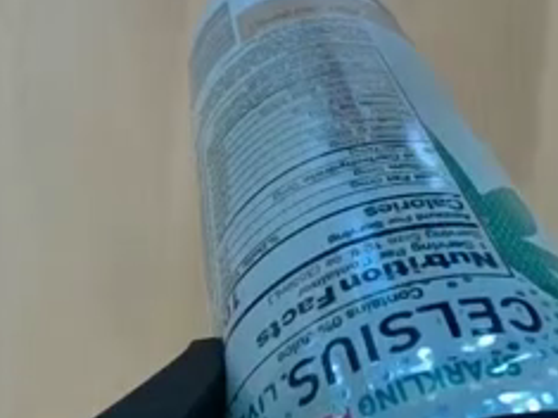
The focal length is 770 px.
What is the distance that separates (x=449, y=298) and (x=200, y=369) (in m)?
0.03

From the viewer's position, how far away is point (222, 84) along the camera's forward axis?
14.7cm

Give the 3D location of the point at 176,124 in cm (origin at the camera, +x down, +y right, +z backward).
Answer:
(-3.1, -3.7, -29.1)

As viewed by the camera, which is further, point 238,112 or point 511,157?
point 511,157

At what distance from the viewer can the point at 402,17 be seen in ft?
0.98

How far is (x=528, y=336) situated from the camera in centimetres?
8.1

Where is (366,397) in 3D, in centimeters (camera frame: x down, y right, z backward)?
(1.9, 0.9, -7.8)

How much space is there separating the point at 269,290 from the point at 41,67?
0.22 meters

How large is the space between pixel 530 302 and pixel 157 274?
0.22 m

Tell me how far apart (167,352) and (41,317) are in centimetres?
4.7

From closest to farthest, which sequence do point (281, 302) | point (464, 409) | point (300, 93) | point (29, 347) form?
point (464, 409) < point (281, 302) < point (300, 93) < point (29, 347)

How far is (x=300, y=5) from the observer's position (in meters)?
0.16

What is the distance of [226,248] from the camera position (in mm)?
113

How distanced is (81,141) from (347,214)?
0.21 metres

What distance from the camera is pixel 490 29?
0.30 metres

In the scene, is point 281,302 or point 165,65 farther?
point 165,65

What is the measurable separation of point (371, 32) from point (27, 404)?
0.662ft

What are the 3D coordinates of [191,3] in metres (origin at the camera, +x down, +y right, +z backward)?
(-0.076, -0.032, -0.292)

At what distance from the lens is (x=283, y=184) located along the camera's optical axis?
4.35 inches

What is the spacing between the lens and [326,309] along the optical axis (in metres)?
0.09

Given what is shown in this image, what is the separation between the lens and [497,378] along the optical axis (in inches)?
3.00

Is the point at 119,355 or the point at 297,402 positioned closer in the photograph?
the point at 297,402

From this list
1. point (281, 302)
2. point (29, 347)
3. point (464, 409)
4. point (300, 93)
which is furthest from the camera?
point (29, 347)
